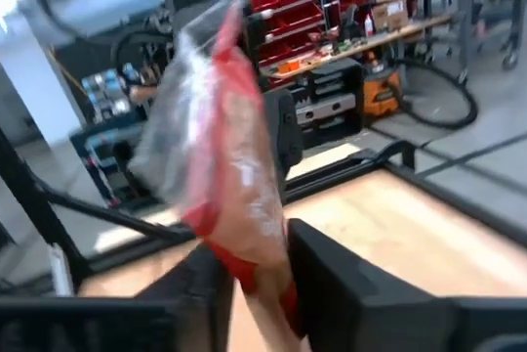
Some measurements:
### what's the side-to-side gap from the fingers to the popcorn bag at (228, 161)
left: 0.010 meters

